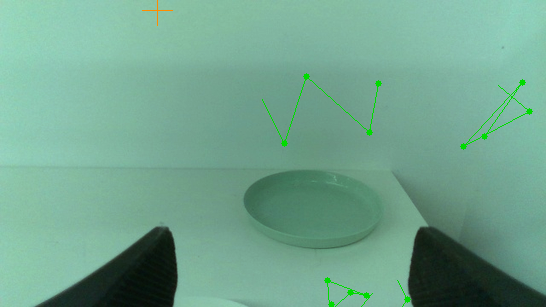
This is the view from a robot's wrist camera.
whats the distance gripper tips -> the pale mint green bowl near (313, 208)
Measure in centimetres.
Approximately 43.5cm.
